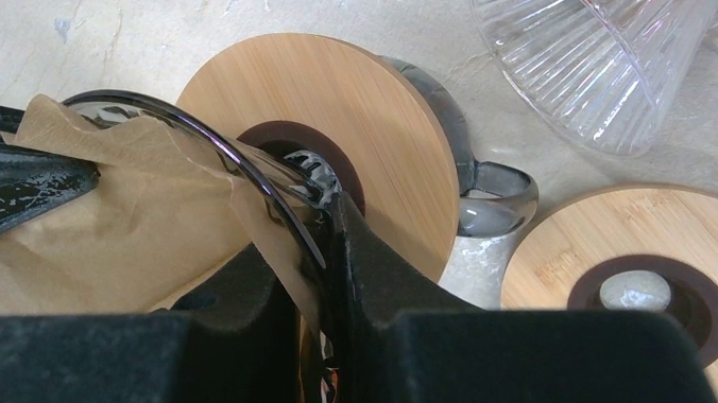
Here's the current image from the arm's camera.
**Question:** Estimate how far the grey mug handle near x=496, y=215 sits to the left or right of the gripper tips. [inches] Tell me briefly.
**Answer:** Maybe 2.7 in to the right.

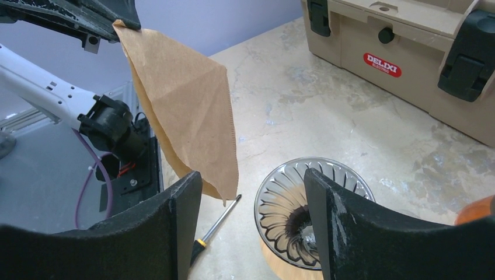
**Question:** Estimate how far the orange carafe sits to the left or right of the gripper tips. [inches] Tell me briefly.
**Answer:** Maybe 10.6 in to the right.

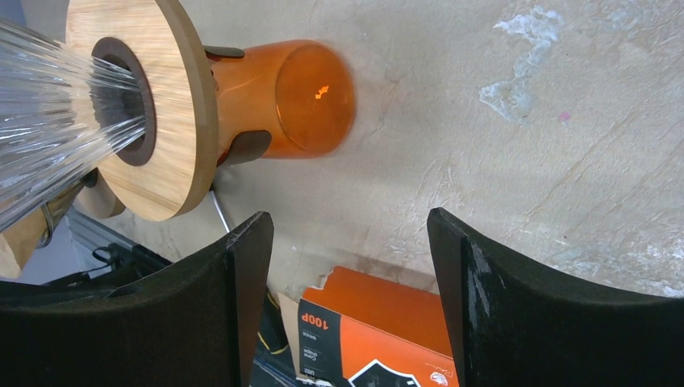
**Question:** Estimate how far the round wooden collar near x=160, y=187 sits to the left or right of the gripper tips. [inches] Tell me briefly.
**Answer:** Maybe 3.5 in to the left.

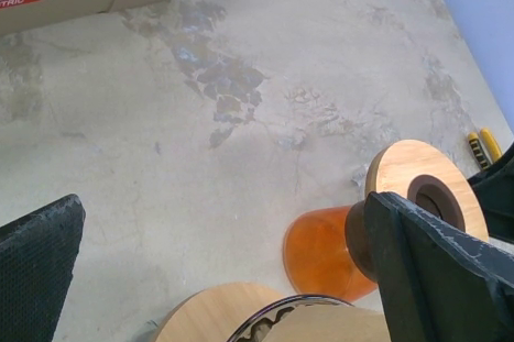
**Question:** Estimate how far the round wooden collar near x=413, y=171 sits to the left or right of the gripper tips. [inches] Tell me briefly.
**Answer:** Maybe 4.9 in to the right.

